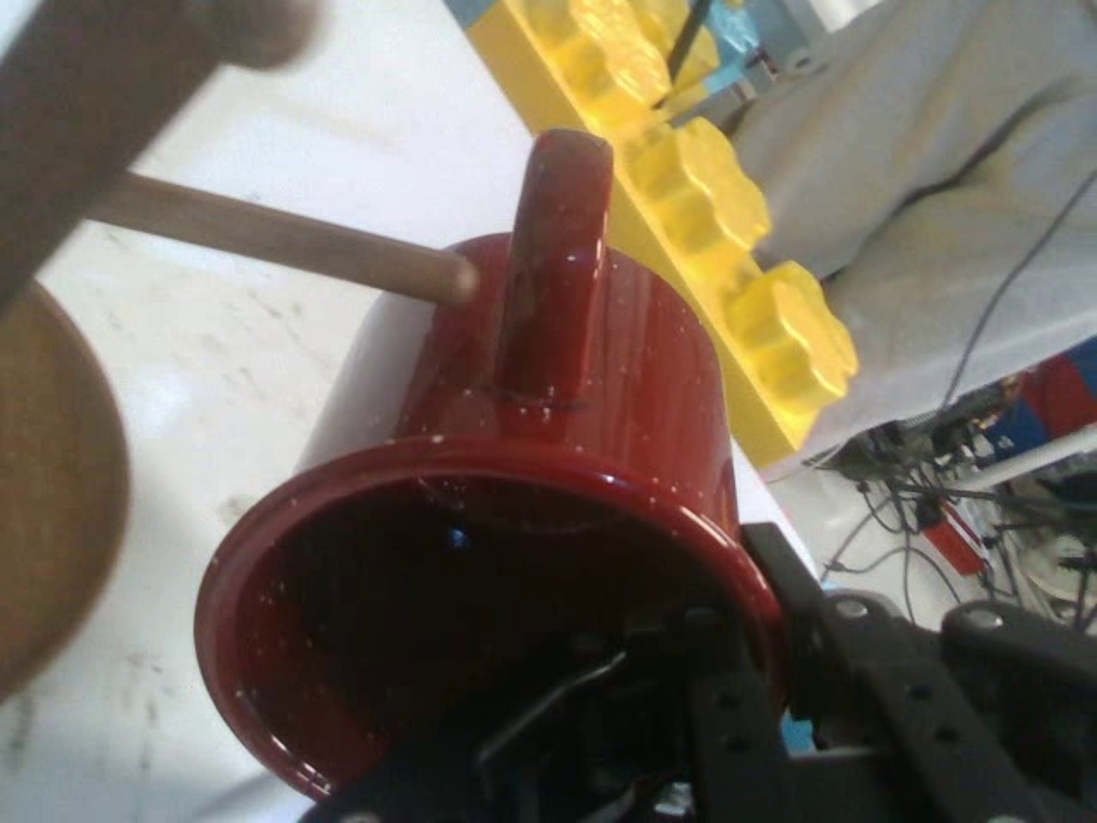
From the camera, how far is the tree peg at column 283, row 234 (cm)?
Estimated at 18.0 centimetres.

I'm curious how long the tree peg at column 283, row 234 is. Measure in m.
Approximately 0.060 metres.

